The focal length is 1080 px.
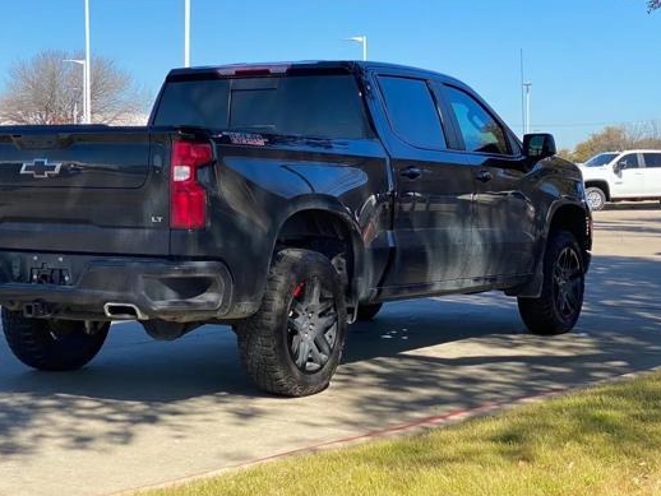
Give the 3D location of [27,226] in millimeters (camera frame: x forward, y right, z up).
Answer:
(6276, -1768, 127)

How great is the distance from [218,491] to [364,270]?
9.03 ft

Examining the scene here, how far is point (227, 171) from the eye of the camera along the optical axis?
5.99m

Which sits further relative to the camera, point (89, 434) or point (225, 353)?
point (225, 353)

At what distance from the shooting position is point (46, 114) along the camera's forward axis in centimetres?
5808

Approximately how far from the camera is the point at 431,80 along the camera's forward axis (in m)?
8.30

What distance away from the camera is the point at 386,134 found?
24.5ft

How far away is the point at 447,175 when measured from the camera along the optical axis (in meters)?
7.93

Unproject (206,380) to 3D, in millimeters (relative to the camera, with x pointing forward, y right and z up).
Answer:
(7495, -864, -922)

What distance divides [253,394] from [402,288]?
132cm

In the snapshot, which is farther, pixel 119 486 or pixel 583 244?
pixel 583 244

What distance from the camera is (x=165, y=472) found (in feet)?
17.0

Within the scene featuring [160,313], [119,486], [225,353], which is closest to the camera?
[119,486]

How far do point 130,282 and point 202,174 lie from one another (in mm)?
707

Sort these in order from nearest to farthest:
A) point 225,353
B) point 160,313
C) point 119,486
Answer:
point 119,486 → point 160,313 → point 225,353

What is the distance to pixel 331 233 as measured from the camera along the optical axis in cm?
710

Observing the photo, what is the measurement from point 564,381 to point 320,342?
1.73m

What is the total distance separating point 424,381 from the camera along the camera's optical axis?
7407mm

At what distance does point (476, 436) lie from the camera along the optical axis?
5427mm

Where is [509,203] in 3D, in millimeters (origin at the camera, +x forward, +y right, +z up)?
(8668, 1430, 356)

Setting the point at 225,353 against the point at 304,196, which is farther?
the point at 225,353

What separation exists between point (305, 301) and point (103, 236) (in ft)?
4.51

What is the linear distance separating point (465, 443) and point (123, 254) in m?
2.14
